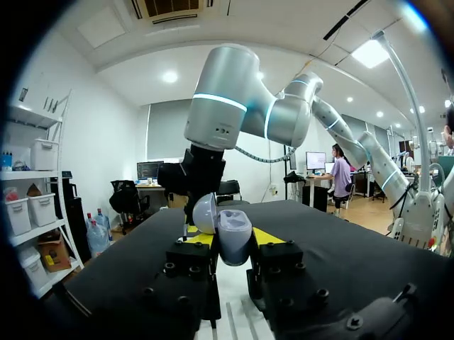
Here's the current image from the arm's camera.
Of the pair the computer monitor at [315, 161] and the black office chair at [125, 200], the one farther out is the computer monitor.
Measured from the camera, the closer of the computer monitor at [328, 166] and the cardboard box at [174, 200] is the cardboard box.
